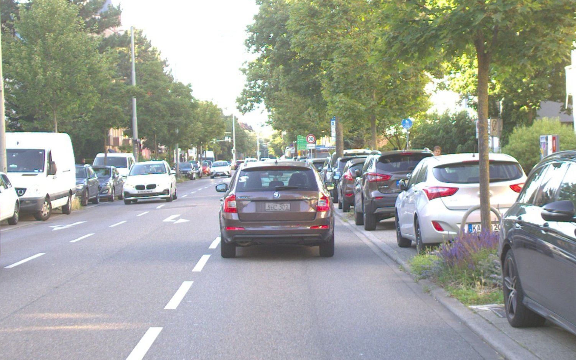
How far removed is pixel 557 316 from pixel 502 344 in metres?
0.53

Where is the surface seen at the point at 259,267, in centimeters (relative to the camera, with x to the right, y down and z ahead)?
(-39, 119, 1794)

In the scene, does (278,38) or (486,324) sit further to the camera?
(278,38)

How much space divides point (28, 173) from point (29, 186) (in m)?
0.60

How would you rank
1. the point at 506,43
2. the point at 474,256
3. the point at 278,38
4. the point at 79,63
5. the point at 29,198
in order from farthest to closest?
the point at 278,38 > the point at 79,63 > the point at 29,198 > the point at 506,43 > the point at 474,256

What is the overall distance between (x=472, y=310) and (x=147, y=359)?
385cm

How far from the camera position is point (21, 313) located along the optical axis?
13.0m

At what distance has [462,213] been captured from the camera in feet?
59.4

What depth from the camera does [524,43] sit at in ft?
52.1

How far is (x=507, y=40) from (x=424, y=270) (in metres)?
3.03

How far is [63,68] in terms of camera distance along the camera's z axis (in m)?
44.2

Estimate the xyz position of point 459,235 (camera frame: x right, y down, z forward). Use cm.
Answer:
(237, 77, 1815)

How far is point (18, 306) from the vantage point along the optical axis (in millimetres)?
13630

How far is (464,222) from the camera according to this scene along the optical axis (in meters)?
18.1

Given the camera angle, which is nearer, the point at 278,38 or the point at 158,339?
the point at 158,339

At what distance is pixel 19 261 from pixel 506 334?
10.8 meters

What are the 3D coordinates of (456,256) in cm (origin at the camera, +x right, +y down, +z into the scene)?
(193, 87, 1505)

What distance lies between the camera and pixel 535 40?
15916 millimetres

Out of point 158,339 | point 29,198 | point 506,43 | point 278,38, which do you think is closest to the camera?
point 158,339

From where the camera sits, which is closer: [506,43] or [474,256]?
[474,256]

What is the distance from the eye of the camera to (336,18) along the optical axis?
105 ft

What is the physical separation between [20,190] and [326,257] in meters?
16.6

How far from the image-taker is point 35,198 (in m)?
37.5
